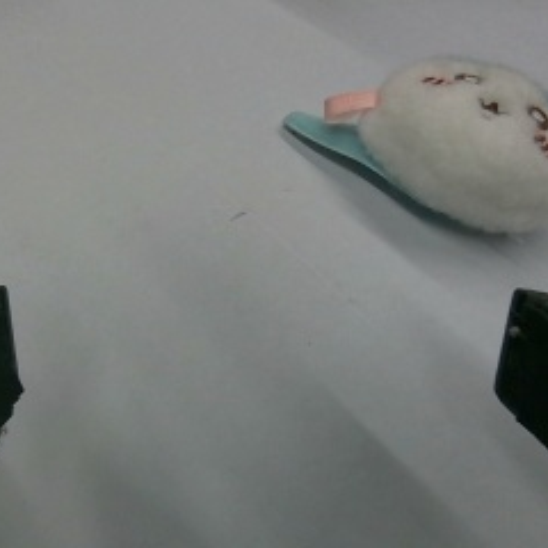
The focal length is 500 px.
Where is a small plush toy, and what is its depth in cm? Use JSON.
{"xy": [471, 140], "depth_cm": 12.8}
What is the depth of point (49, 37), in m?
0.197
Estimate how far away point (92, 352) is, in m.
0.127
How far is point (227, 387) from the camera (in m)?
0.124
